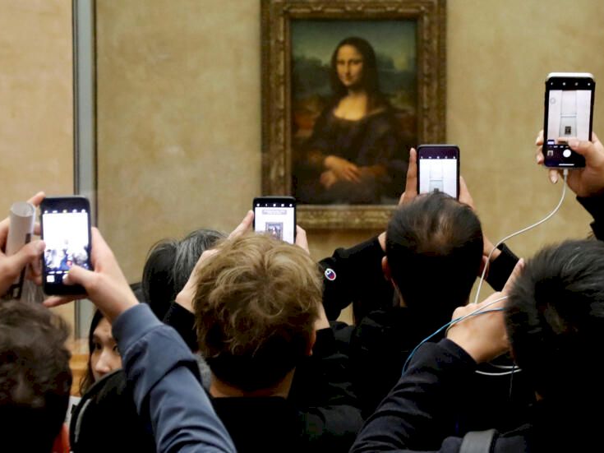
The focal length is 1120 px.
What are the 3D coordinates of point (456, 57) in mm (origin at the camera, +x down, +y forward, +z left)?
(-1349, 8931, -1231)

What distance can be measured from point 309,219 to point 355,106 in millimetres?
971

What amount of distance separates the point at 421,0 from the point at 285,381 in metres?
6.88

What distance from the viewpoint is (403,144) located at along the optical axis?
8.88 meters

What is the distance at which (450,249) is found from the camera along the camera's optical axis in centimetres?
274

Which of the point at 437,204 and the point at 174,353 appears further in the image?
the point at 437,204

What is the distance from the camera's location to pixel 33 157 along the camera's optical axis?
28.8ft

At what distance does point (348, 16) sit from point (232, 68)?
102 cm

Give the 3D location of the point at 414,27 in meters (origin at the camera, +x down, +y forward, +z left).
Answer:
(-1.58, 8.88, -0.89)

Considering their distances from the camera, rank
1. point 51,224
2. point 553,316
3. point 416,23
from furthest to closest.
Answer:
point 416,23 > point 51,224 > point 553,316

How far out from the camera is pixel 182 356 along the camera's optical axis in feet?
6.67

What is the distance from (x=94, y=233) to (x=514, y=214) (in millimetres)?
6881

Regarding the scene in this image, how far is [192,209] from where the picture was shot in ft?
29.9

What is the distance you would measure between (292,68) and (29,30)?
2.06 metres

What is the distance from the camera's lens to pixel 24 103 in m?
8.77

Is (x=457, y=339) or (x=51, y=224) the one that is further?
(x=51, y=224)

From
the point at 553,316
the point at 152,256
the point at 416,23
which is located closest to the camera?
the point at 553,316

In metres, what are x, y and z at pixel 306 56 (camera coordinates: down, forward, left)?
(-1.35, 8.88, -0.04)

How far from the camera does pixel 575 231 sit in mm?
9130

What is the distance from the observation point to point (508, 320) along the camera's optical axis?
2.02 metres

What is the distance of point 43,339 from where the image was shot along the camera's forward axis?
1934 mm

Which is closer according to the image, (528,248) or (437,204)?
(437,204)

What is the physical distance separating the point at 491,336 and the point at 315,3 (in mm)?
6946
